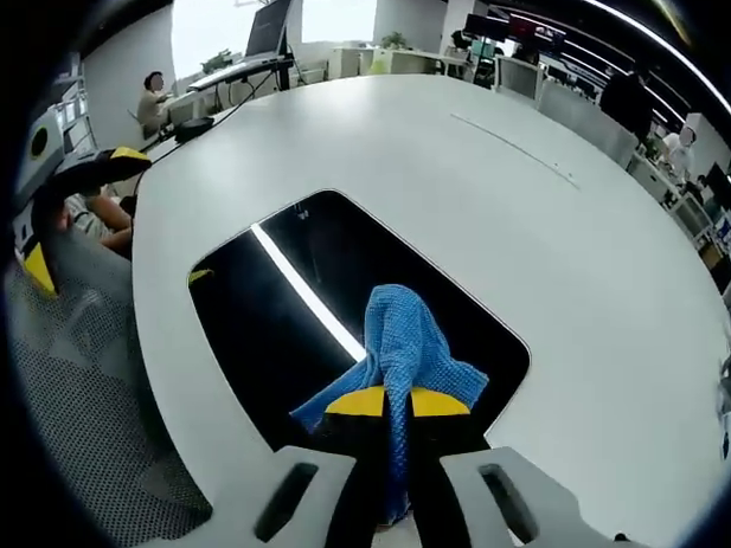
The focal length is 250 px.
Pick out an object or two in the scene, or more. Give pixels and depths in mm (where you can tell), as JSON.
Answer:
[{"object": "mirror", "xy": [275, 345]}, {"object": "blue cleaning cloth", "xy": [402, 345], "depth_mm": 113}]

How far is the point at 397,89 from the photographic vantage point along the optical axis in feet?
1.80

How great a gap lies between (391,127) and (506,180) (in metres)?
0.20

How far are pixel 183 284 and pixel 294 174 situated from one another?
16.3 centimetres

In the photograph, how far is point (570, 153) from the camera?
0.40 meters

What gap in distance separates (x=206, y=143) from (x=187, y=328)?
378 mm

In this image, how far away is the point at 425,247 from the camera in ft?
0.63

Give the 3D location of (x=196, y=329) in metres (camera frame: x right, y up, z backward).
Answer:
(-0.124, -0.039, -0.148)

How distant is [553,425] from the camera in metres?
0.11

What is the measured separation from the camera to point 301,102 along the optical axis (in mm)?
456

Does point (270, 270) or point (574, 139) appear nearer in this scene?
point (270, 270)

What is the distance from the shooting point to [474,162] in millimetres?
288

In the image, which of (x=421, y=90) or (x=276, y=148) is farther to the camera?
(x=421, y=90)

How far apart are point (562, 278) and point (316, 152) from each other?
310mm

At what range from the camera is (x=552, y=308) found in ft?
0.52

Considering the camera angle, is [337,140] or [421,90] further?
[421,90]

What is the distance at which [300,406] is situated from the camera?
0.393ft

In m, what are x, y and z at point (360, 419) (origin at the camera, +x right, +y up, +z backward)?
(-0.002, -0.049, -0.075)
